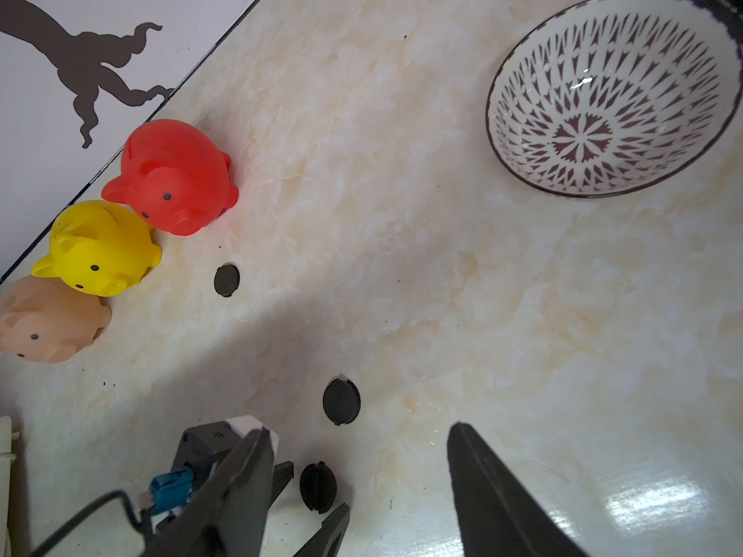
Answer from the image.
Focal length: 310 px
1. Still short of the patterned white bowl at <615, 97> after the jaws advance 10cm straight ahead?
yes
2. Measure the sideways offset of the patterned white bowl at <615, 97> from the jaws. Measure in cm.
right by 16.8cm
